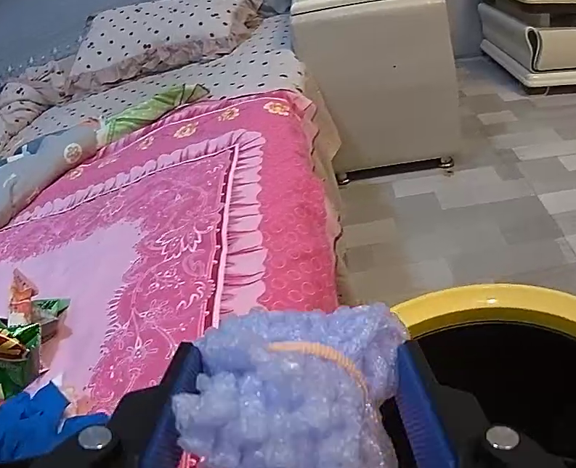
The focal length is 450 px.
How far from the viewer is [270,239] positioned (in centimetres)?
48.2

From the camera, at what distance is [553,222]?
43.10 inches

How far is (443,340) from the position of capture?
12.25 inches

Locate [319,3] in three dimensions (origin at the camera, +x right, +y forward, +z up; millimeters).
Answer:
(89, 1165, 666)

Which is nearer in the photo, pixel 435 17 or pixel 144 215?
pixel 144 215

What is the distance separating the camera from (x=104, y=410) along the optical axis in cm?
33.4

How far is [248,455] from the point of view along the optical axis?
8.9 centimetres

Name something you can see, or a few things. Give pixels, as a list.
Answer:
- rubber band (327, 352)

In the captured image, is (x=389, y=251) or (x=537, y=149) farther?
(x=537, y=149)

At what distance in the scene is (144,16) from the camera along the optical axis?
1.658 meters

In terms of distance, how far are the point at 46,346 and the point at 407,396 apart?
1.507 feet

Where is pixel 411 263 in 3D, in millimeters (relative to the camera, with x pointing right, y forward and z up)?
(319, 1124, -75)

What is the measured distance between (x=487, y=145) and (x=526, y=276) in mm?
671

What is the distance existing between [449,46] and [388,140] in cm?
35.8

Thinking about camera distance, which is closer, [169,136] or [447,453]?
[447,453]

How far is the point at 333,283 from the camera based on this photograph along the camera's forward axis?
479 mm

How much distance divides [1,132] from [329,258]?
157.6 centimetres

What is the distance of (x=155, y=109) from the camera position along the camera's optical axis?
988mm
